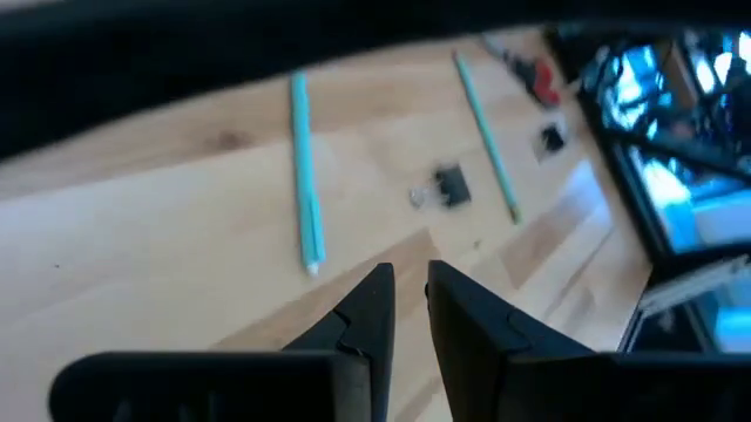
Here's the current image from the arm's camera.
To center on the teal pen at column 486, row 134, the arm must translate right.
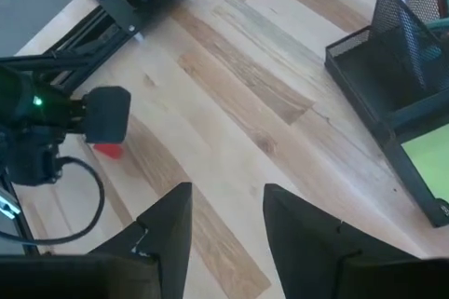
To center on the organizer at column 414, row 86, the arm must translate right.
